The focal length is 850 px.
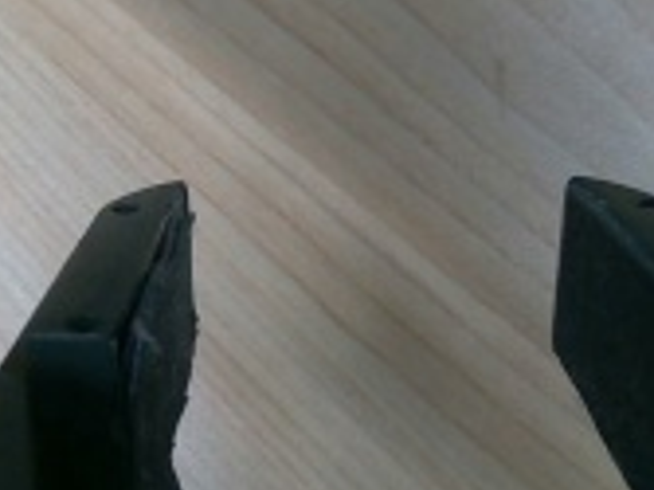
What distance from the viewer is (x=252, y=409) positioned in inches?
5.33

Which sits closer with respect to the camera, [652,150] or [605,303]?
[605,303]

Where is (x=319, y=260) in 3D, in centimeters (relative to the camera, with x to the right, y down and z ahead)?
(-0.1, 0.2, 13.6)

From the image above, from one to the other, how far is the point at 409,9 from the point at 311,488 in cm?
7.8

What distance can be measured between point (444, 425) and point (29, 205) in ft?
0.243

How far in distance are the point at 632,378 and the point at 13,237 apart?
94 mm

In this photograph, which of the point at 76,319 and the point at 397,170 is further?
the point at 397,170

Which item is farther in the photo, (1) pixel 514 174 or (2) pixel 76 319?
(1) pixel 514 174

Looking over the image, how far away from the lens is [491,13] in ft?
0.450

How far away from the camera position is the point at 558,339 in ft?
0.375

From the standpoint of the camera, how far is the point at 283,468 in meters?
0.136

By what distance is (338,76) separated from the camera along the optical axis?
0.136m

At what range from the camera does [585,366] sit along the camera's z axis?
9.7 centimetres

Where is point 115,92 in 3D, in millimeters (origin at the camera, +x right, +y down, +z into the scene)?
(-34, -25, 135)

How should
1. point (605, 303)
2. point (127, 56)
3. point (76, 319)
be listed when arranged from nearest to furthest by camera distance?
point (76, 319) < point (605, 303) < point (127, 56)

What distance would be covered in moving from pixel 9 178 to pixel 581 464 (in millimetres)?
101

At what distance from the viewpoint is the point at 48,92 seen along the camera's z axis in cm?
13.4

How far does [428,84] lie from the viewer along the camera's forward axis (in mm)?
137

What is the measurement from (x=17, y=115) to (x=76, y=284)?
2.67 inches

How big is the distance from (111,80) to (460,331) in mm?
69

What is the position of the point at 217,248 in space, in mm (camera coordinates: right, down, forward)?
(-17, 0, 135)

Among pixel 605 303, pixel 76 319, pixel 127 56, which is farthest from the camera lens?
pixel 127 56

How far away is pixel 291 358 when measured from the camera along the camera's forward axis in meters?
0.136
